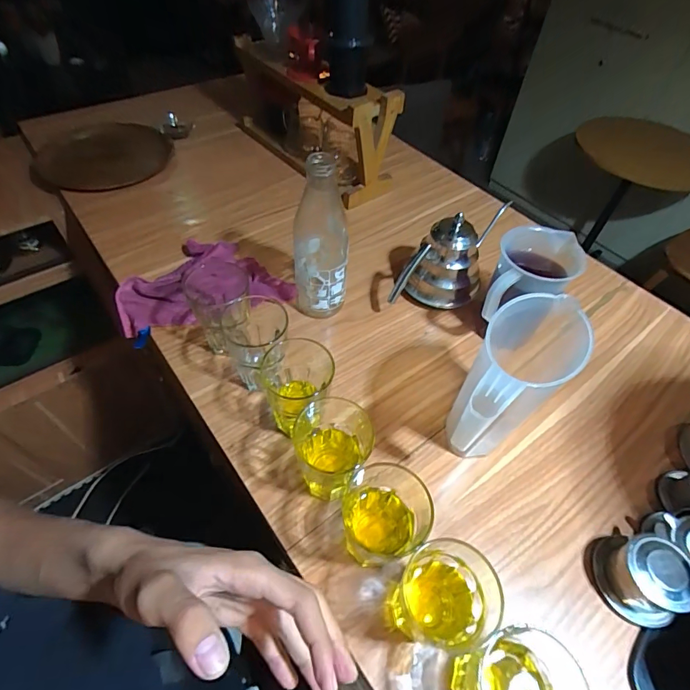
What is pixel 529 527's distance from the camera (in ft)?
1.706

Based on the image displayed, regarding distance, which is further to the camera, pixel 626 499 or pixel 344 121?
pixel 344 121

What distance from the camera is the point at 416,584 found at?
1.494ft

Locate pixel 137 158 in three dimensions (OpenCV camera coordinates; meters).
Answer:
(-0.520, -0.467, 1.032)

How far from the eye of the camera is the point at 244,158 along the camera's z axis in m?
1.018

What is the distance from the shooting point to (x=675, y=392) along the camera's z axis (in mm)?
660

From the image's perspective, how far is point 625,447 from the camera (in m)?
0.597

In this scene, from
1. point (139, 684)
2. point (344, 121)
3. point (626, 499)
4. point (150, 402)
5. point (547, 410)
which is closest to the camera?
point (139, 684)

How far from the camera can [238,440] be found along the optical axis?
22.32 inches

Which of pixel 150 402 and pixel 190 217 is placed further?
pixel 150 402

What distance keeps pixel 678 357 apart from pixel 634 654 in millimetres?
484

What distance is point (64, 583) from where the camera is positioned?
0.291 m

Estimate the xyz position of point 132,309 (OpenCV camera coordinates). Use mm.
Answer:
(-360, -61, 699)

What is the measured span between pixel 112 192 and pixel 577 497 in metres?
1.057

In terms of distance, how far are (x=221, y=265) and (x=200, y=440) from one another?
3.292 feet

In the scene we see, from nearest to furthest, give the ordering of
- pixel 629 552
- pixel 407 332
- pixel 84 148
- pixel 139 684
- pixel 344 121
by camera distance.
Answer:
pixel 139 684 < pixel 629 552 < pixel 407 332 < pixel 344 121 < pixel 84 148

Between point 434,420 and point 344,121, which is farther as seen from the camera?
point 344,121

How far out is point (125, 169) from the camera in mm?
972

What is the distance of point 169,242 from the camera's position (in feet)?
2.736

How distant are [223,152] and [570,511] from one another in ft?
3.430

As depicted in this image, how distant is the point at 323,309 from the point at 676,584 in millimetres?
560

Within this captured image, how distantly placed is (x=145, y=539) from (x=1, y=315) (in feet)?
4.153

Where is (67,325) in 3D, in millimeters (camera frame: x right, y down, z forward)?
(-842, -58, 1252)
